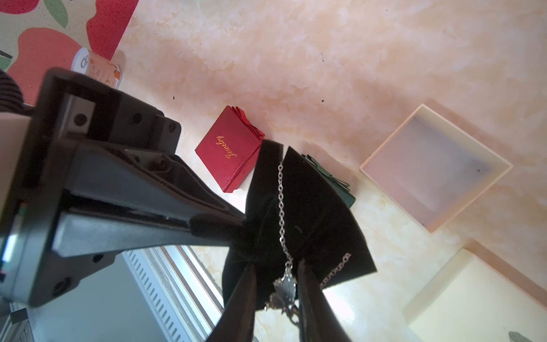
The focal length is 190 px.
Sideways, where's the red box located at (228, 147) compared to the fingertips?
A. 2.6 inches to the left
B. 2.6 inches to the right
A
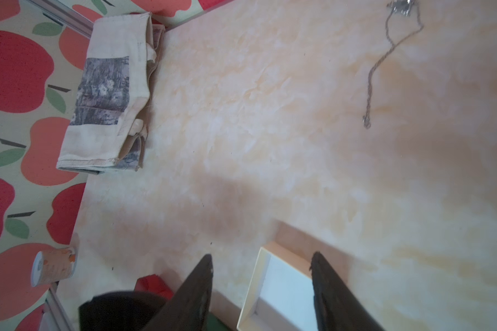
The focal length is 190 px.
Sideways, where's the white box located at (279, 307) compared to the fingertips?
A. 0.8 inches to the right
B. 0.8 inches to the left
A
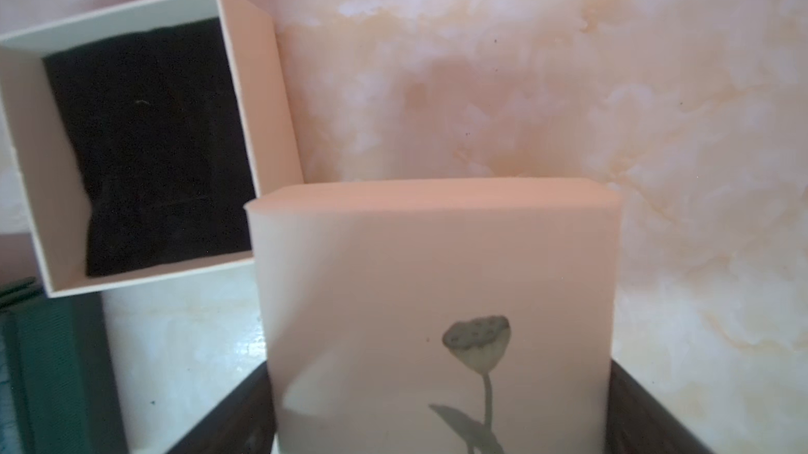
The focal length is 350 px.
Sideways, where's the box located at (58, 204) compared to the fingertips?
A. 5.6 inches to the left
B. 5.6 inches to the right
A
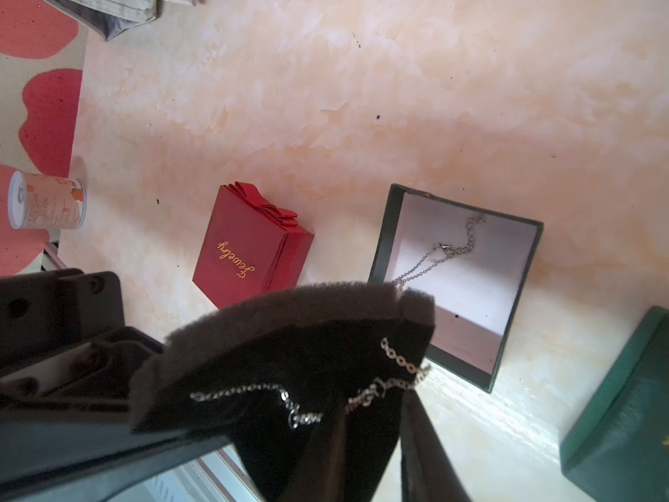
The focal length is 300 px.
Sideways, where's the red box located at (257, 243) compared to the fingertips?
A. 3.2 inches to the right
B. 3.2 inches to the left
B
